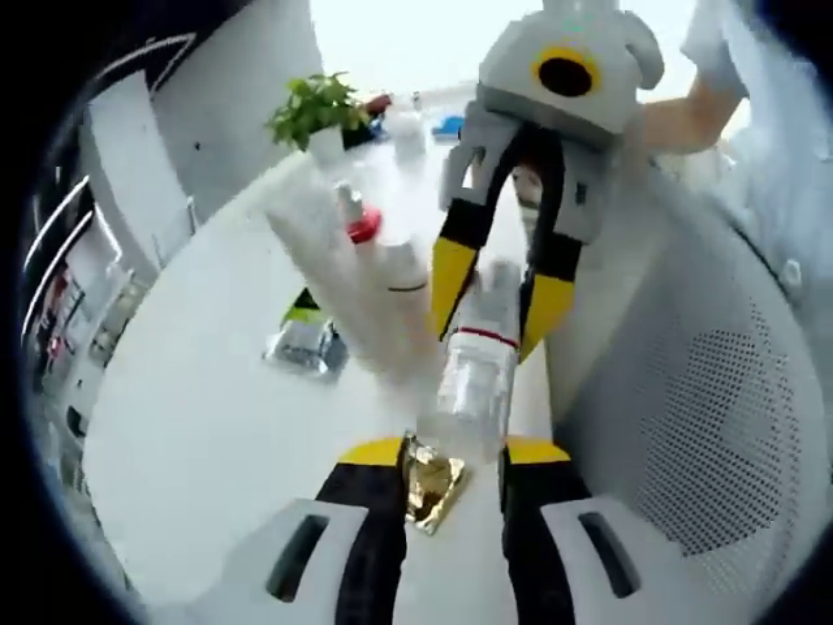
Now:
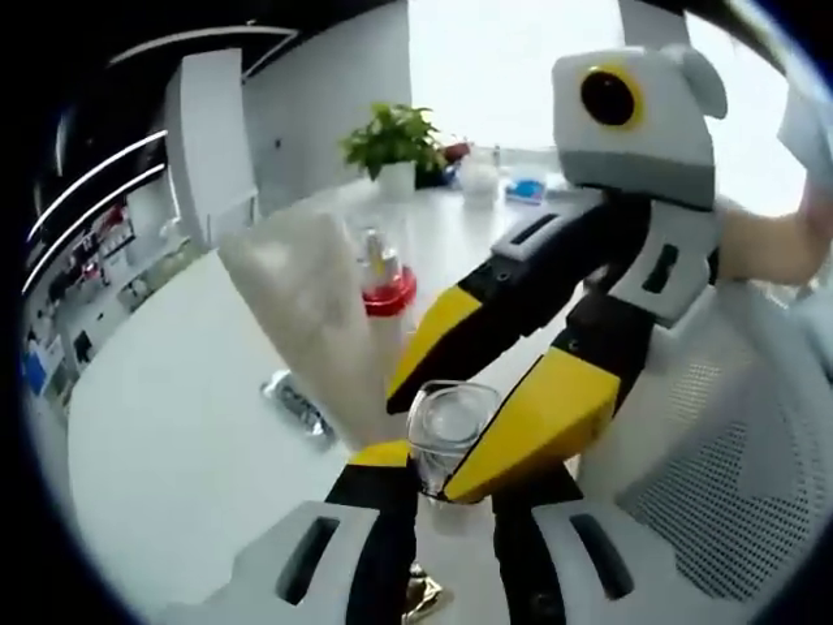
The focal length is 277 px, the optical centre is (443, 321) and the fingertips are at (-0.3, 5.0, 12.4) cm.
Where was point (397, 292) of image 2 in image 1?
[367, 223]
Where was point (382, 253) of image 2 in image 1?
[351, 196]
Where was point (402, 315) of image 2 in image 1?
[375, 240]
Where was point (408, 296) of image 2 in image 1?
[375, 227]
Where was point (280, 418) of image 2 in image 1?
[285, 373]
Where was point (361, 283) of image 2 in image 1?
[343, 220]
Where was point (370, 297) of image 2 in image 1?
[350, 229]
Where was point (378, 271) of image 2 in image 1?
[351, 210]
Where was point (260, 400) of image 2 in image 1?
[264, 364]
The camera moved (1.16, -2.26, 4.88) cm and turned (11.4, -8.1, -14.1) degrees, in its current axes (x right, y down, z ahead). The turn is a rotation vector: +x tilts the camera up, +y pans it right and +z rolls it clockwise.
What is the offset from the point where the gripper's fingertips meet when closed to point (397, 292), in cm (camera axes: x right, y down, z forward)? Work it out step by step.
In image 1: (367, 223)
Lens distortion: too large to triangulate
Depth ≈ 14.1 cm
Right of the camera = (x - centre x) · depth / focal length = (397 - 443) · 14.1 / 277 = -2.3 cm
Down from the camera = (y - centre y) · depth / focal length = (292 - 321) · 14.1 / 277 = -1.5 cm
From the fingertips = (right, down, depth) - fingertips = (-2.3, -1.5, 14.1) - (-0.3, 5.0, 12.4) = (-2.0, -6.5, 1.7) cm
Would closing now pinch that exact spot? no
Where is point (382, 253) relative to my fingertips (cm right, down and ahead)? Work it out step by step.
In image 1: (351, 196)
Lens distortion: too large to triangulate
Depth ≈ 13.3 cm
Right of the camera ≈ -3.1 cm
Down from the camera ≈ -3.4 cm
From the fingertips = (right, down, depth) - fingertips = (-3.1, -3.4, 13.3) - (-0.3, 5.0, 12.4) = (-2.8, -8.4, 0.9) cm
Would closing now pinch that exact spot? no
